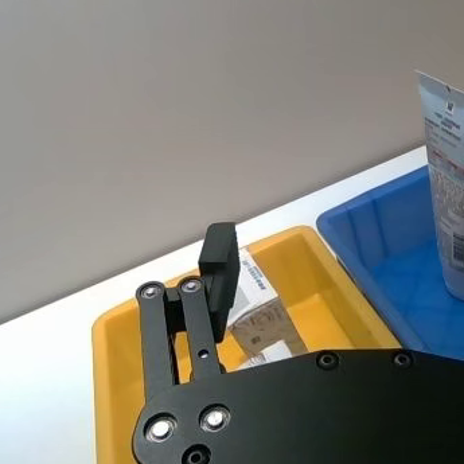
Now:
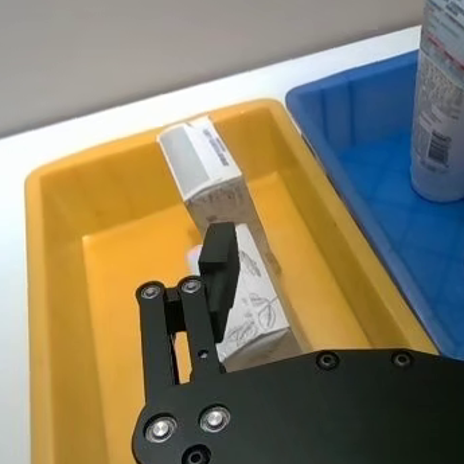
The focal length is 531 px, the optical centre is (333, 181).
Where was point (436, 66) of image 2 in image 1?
[444, 175]
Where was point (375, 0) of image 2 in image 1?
[390, 125]
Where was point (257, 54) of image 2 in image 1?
[290, 187]
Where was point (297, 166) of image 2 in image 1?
[332, 283]
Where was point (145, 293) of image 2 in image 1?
on the gripper
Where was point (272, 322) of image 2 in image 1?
hidden
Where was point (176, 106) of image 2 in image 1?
hidden
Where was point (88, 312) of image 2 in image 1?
hidden
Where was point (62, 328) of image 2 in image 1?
out of view
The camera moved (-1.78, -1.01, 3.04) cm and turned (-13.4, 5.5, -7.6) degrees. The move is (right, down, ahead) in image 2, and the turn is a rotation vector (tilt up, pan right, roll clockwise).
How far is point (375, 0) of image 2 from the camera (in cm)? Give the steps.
In image 1: (390, 125)
Lens distortion: small
Corrected for the turn = (390, 125) rotated by (13.4, -5.5, 7.6) degrees = (356, 0)
Disparity in x = 356 - 375 = -19 px
Pixels from centre = 356 - 333 = 23 px
Depth = (focal length · move right - pixels from centre · move ahead) / disparity = (531 · (-1.78) - 23 · 3.04) / (-19) = (-945.18 - 69.92) / (-19) = -1015.1 / (-19) = 53.4 cm
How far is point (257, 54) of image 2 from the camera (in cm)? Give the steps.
In image 1: (290, 187)
Lens distortion: small
Corrected for the turn = (290, 187) rotated by (13.4, -5.5, 7.6) degrees = (244, 51)
Disparity in x = 244 - 257 = -13 px
Pixels from centre = 244 - 333 = -89 px
Depth = (focal length · move right - pixels from centre · move ahead) / disparity = (531 · (-1.78) - (-89) · 3.04) / (-13) = (-945.18 - (-270.56)) / (-13) = -674.62 / (-13) = 51.9 cm
